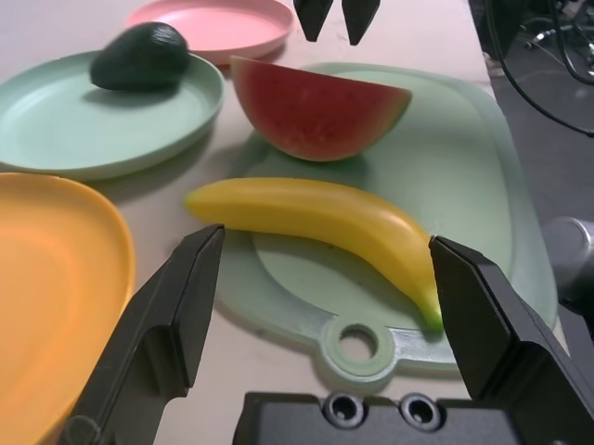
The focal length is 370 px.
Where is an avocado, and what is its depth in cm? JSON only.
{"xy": [139, 58], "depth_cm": 32.4}
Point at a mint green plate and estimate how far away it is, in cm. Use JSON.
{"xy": [57, 129], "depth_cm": 31.0}
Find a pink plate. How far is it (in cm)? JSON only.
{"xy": [218, 23], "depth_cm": 48.0}
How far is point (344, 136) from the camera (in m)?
0.26
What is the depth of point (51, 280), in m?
0.21
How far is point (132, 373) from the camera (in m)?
0.07
